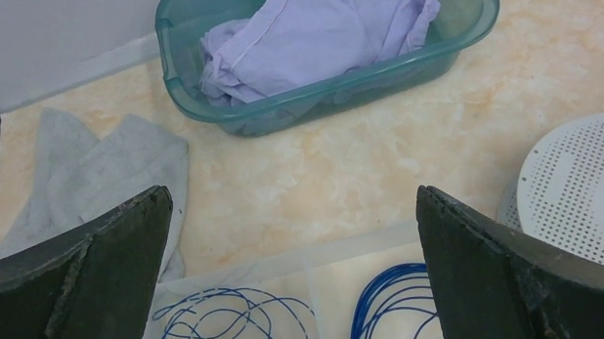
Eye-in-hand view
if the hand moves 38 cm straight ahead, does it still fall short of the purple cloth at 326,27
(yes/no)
No.
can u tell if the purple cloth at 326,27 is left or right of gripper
Right.
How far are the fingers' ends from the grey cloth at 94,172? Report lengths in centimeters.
About 39.7 cm.
